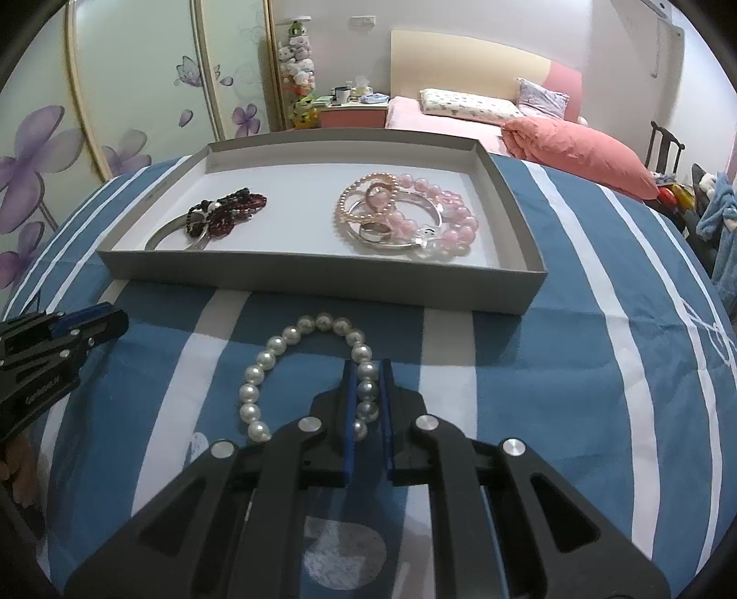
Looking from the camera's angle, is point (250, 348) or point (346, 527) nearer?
point (346, 527)

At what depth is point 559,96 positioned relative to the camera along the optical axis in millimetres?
1298

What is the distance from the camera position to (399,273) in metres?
0.13

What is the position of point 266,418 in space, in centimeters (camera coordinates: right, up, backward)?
(-4.6, -5.4, -11.7)

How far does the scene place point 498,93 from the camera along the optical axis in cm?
147.4

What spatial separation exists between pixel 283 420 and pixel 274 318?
0.194 feet

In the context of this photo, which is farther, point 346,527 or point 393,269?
point 393,269

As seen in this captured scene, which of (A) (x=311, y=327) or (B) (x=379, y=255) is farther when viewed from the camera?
(B) (x=379, y=255)

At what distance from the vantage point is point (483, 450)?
70mm

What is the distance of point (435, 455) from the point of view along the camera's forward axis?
6.7 centimetres

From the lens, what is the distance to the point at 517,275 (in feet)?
0.41

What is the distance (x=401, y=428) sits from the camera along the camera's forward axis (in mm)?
81

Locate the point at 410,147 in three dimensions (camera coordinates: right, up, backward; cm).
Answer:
(4.6, 16.2, -26.6)

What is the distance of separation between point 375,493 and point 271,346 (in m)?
0.09

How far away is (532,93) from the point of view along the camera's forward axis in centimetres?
133.6

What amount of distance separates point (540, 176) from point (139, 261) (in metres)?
0.41

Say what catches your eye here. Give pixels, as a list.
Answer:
- white pearl bracelet (276, 349)
- peach bead bracelet (349, 202)
- ring (371, 231)
- pink bead bracelet (455, 226)
